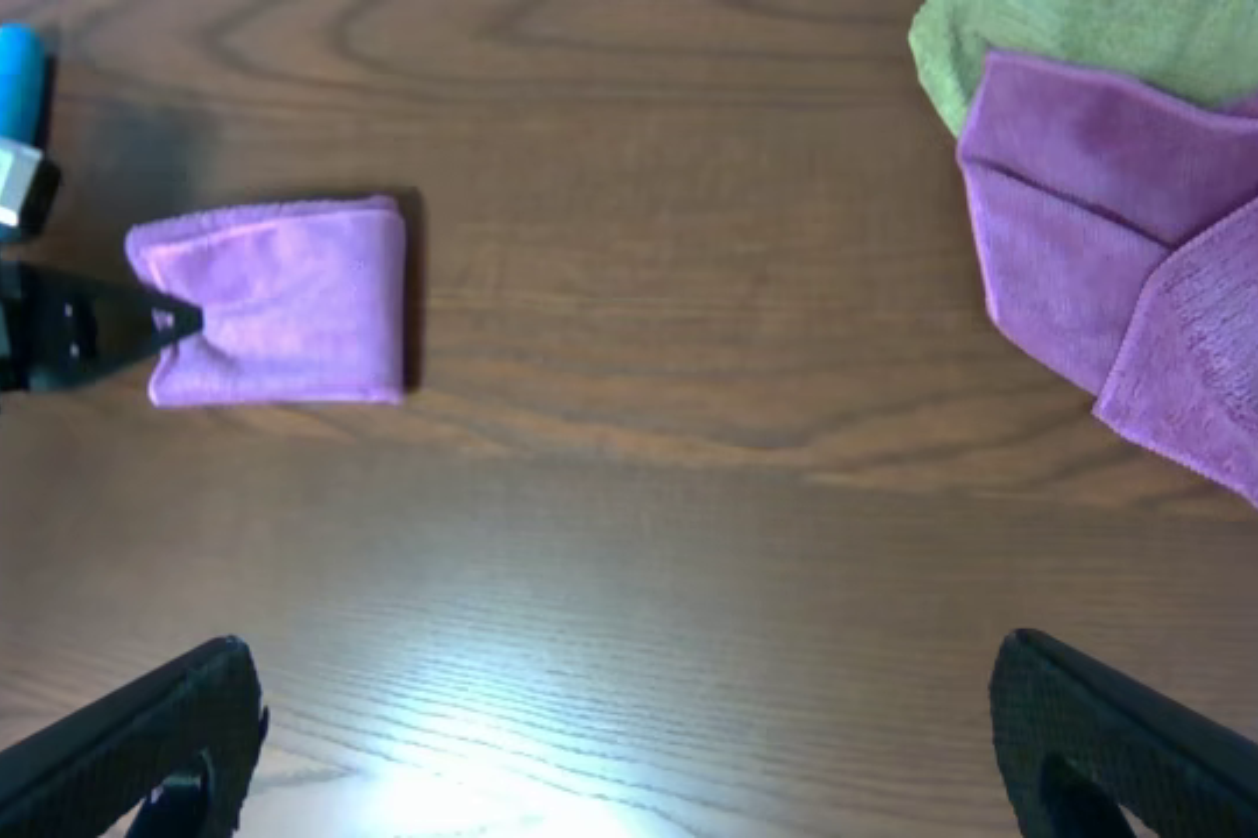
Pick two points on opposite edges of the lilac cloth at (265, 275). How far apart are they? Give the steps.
Actual size ≈ 10.8 cm
Edge pixels: (264, 205), (269, 401)
Size in the image = √((269 − 264)² + (401 − 205)²) = 196 px
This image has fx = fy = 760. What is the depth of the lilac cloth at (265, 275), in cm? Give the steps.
Depth = focal length × actual size / size in the image = 760 × 10.8 / 196 = 41.9 cm
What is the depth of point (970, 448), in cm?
35.3
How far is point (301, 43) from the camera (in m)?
0.463
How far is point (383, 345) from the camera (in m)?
0.409
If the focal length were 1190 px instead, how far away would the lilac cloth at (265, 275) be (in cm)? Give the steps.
Depth = focal length × actual size / size in the image = 1190 × 10.8 / 196 = 65.6 cm
